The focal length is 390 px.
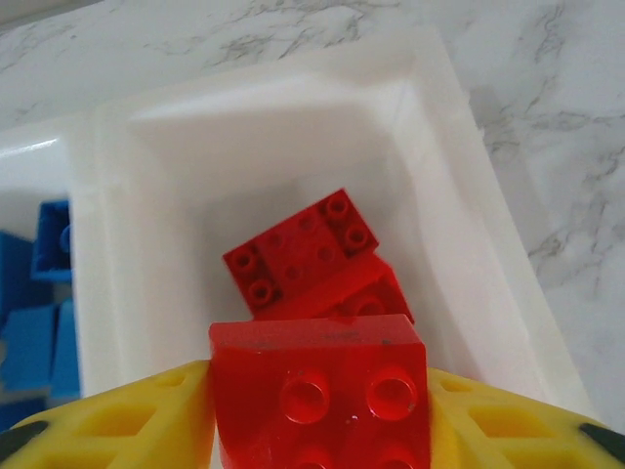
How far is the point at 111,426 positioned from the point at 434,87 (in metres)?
0.128

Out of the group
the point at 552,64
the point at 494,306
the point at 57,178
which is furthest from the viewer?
the point at 552,64

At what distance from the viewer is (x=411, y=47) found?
129 mm

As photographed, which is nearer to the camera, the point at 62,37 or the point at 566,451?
the point at 566,451

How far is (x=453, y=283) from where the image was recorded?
151 millimetres

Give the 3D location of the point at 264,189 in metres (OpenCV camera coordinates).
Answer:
(-0.025, -0.025, 0.198)

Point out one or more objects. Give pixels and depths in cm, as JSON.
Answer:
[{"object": "tray", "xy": [469, 176], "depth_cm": 11.9}, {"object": "red lego", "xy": [320, 386], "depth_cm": 7.6}]

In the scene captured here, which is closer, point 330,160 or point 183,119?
point 183,119

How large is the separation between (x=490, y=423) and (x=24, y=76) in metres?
0.296

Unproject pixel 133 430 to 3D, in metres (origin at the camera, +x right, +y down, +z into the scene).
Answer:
(-0.034, 0.036, 0.072)

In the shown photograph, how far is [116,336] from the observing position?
10.8cm

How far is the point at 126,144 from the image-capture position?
125 millimetres

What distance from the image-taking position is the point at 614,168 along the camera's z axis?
195mm

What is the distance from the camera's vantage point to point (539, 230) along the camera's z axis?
0.189 meters

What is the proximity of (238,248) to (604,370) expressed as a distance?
17.3 cm

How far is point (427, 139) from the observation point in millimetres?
136

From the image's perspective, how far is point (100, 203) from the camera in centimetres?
12.0

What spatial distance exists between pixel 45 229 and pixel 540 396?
0.610 feet
